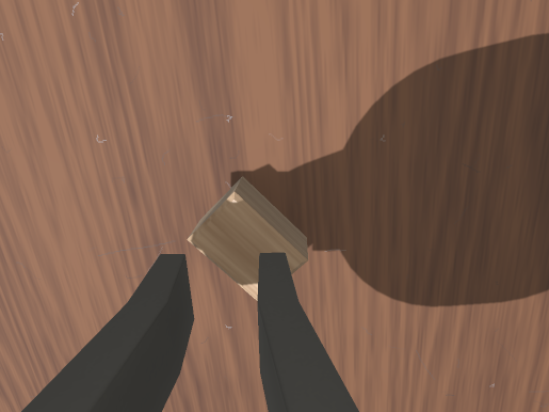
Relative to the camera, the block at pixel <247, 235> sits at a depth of 10.9 centimeters.
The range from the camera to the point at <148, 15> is 11.0 centimeters.
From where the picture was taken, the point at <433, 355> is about 14.3 centimeters away.
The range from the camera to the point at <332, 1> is 10.7 centimeters.
